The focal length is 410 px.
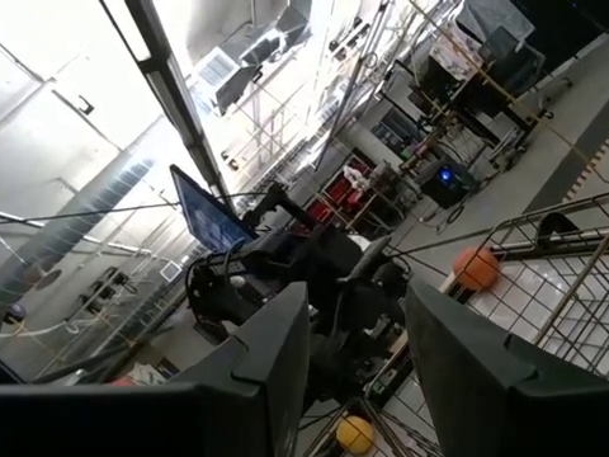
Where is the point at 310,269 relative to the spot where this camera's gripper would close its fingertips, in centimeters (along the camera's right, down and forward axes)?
(-0.6, 3.8, 47.0)

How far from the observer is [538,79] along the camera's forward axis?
4.963 metres

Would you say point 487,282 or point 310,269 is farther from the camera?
point 487,282

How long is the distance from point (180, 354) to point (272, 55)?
11.709 ft

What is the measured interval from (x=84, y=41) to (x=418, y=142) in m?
3.719

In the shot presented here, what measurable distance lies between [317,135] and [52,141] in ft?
9.623

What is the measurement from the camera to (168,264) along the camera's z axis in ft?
16.605

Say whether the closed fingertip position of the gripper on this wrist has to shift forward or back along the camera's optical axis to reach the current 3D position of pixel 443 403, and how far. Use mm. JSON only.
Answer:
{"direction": "back", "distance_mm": 28}

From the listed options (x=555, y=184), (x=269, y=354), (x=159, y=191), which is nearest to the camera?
(x=269, y=354)

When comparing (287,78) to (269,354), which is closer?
(269,354)

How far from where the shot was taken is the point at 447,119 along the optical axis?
16.343 ft

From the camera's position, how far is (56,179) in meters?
3.542

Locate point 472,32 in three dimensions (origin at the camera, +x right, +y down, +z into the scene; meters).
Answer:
(2.055, -2.395, 4.933)

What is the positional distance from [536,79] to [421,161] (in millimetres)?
1711

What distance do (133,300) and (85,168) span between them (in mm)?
1834

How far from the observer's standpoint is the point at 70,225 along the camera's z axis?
3319mm

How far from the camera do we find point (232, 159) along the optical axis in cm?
500.6

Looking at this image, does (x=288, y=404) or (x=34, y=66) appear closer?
(x=288, y=404)

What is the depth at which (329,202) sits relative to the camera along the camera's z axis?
5.285 m

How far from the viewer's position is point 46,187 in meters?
3.499

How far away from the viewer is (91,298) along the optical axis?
4.581 metres

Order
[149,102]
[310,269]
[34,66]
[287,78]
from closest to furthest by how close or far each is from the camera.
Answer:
[310,269] < [34,66] < [149,102] < [287,78]

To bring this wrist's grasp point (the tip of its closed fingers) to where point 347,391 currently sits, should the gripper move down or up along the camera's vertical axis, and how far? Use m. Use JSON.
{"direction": "down", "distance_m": 0.269}

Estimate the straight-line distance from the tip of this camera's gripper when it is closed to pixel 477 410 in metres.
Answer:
0.045

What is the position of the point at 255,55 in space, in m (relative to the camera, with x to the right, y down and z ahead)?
(-0.455, -1.625, 3.884)

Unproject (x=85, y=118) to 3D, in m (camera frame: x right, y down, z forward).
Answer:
(-1.723, -0.865, 3.301)

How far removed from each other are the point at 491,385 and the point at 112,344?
5.484 metres
